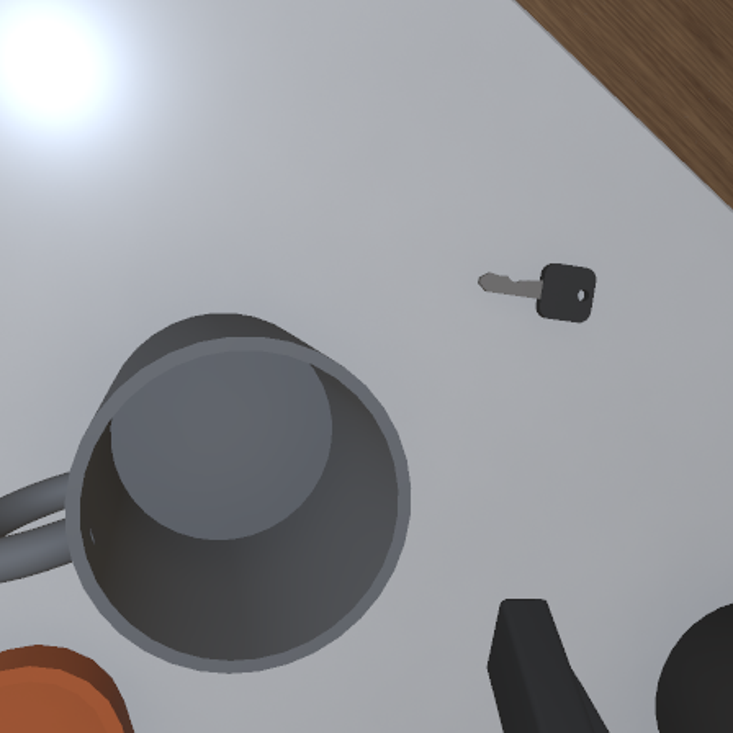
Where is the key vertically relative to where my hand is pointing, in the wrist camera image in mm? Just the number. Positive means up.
9

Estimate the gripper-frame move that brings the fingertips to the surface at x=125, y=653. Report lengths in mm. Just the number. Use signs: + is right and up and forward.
-43, -88, 63

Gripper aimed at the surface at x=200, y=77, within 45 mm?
No.

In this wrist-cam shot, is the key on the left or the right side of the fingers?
right

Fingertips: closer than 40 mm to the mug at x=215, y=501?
No.

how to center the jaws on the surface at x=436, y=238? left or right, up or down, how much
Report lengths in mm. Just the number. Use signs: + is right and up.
58, 25

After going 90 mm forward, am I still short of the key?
Yes.

